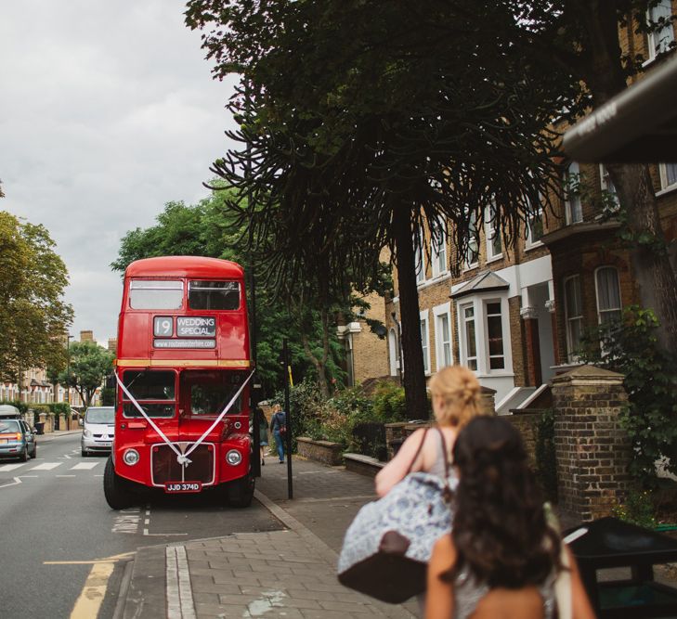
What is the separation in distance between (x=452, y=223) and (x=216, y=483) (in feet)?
25.8

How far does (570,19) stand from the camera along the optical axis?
11.2 meters

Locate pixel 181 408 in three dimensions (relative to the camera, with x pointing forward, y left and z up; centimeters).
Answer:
(1533, 291, -184)

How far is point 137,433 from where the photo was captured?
48.0 ft

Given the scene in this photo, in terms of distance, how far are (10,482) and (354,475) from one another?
8.90 metres

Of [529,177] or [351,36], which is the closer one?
[351,36]

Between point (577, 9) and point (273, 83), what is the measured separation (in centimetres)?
407

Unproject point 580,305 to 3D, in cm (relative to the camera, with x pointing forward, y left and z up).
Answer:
(2155, -631, 10)

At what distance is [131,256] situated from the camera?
46094 mm

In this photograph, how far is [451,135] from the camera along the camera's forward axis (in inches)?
607

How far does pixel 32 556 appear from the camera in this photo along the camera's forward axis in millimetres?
9766

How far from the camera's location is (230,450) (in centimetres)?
1430

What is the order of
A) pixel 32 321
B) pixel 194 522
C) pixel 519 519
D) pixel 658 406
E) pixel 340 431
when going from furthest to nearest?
pixel 32 321 > pixel 340 431 > pixel 194 522 > pixel 658 406 > pixel 519 519

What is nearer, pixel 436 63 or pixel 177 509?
pixel 436 63

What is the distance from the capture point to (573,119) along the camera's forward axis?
546 inches

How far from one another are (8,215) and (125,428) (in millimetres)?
31232

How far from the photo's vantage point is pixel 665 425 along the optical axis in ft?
30.6

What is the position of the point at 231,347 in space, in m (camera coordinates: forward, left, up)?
(14.84, 1.91, -0.68)

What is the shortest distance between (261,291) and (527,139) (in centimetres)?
1696

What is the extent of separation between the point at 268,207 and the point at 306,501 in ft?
19.7

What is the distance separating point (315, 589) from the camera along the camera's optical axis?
7.48 meters

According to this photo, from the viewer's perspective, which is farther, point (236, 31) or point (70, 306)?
point (70, 306)

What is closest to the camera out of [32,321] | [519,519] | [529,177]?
[519,519]
